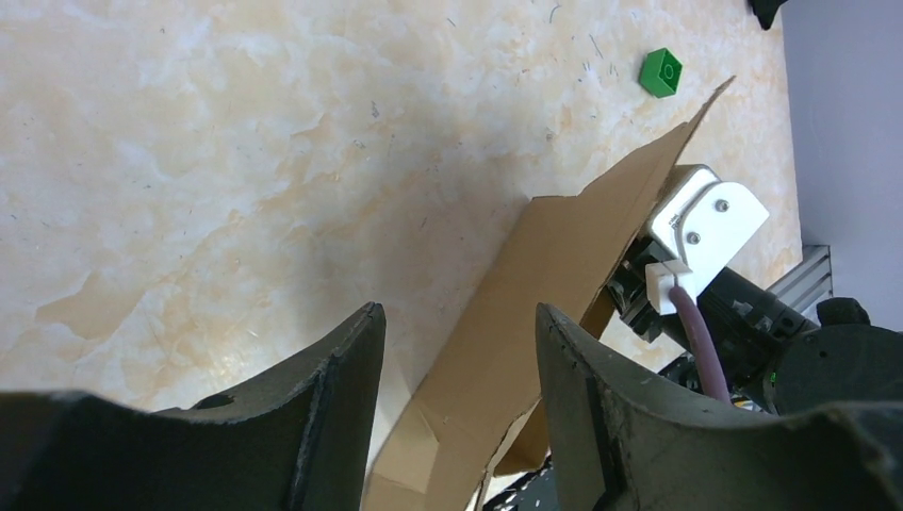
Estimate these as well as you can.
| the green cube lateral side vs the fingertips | right |
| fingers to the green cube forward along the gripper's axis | 0.32 m |
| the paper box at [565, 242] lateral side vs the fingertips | right |
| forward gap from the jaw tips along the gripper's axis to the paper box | 0.09 m |
